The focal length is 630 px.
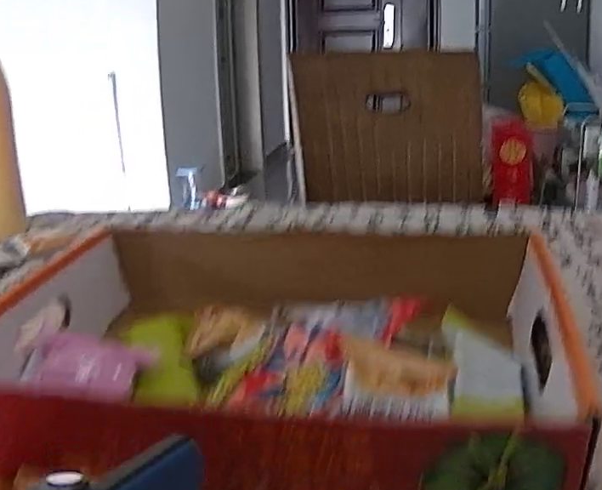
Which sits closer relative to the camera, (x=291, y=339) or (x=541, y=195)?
(x=291, y=339)

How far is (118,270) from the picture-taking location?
503 mm

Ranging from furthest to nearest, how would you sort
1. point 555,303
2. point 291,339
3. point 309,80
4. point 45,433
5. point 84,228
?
point 309,80, point 84,228, point 291,339, point 555,303, point 45,433

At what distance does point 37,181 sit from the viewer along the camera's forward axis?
309.3 centimetres

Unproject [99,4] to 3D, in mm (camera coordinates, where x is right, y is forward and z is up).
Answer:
(-979, 2745, 1130)

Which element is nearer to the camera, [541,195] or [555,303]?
[555,303]

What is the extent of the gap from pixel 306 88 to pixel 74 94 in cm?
205.9

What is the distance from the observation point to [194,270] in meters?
0.490

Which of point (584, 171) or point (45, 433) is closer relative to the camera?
point (45, 433)

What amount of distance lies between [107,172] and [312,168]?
6.622 feet

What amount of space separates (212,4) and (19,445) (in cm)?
348.3

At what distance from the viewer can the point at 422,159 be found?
4.156 ft

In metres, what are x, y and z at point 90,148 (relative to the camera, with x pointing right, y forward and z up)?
(-1.045, 2.983, 0.479)

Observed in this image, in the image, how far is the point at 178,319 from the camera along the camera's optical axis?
0.440 m

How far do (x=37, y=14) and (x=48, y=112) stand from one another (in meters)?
0.501

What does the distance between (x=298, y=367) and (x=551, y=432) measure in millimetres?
151

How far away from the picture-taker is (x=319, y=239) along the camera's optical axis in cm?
45.8

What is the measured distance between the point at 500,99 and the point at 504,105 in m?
0.040

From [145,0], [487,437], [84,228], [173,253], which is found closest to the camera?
[487,437]

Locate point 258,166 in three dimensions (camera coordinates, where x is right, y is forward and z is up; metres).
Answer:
(-0.300, 4.316, 0.536)

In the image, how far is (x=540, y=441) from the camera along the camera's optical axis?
219mm

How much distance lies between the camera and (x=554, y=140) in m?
2.285

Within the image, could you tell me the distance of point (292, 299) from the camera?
480 mm
